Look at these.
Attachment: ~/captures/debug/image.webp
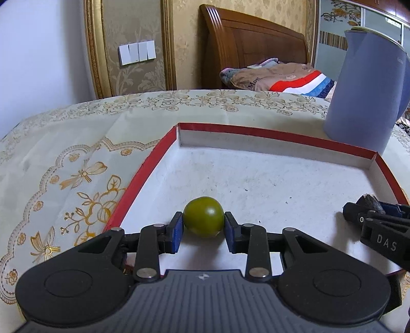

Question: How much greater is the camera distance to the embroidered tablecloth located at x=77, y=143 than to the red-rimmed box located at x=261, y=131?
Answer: Approx. 5 cm.

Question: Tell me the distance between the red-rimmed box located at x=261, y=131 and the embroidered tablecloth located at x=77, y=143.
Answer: Approx. 31 cm.

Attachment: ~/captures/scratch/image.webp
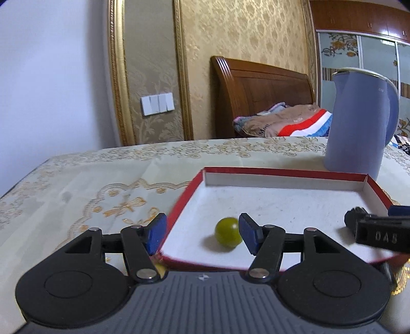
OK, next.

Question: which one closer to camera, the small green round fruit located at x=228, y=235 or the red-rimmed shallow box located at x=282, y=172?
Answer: The small green round fruit.

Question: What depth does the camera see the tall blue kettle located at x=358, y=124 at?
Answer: Approx. 28 cm.

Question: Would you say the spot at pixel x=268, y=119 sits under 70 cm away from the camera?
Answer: No.

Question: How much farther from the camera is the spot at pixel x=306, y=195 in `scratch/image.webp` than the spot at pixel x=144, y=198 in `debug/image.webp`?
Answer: 10 cm.

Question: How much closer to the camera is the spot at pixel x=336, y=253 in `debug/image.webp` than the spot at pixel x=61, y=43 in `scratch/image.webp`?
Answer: 46 cm.

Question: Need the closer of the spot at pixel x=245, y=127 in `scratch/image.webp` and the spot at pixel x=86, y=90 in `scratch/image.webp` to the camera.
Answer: The spot at pixel x=86, y=90 in `scratch/image.webp`.

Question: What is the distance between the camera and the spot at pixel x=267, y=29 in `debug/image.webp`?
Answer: Approx. 116 cm.

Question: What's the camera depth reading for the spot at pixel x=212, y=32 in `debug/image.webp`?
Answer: Approx. 85 cm.

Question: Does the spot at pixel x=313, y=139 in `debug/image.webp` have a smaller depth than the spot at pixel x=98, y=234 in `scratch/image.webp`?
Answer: No.

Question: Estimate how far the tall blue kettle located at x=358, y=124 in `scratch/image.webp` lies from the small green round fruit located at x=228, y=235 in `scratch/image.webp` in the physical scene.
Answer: Approx. 33 cm.

